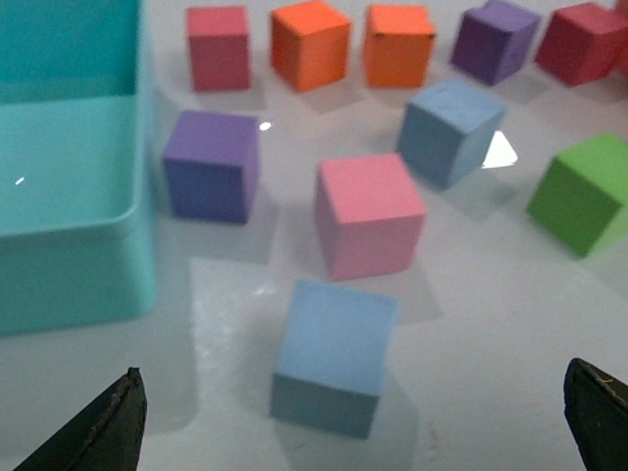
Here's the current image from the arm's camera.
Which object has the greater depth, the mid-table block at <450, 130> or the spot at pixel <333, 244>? the mid-table block at <450, 130>
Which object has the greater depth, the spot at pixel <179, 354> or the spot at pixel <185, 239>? the spot at pixel <185, 239>
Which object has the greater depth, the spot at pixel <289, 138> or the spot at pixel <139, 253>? the spot at pixel <289, 138>
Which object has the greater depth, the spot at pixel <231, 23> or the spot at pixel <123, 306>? the spot at pixel <231, 23>
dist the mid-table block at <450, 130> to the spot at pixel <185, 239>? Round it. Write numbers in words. twenty-two centimetres
